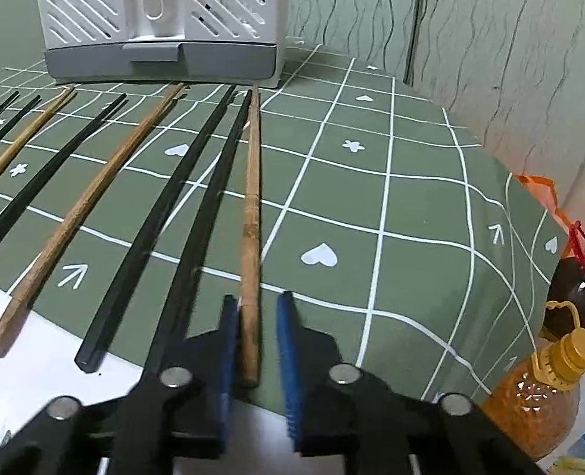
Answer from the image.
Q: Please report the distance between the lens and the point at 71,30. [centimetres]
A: 25.8
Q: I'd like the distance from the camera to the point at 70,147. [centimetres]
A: 20.3
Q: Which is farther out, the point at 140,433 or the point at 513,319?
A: point at 513,319
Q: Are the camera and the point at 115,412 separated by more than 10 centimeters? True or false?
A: false
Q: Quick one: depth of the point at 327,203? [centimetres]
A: 18.5
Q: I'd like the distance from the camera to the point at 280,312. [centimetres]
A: 12.2
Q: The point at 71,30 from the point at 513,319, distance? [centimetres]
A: 42.6
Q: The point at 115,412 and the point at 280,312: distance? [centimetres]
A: 6.5
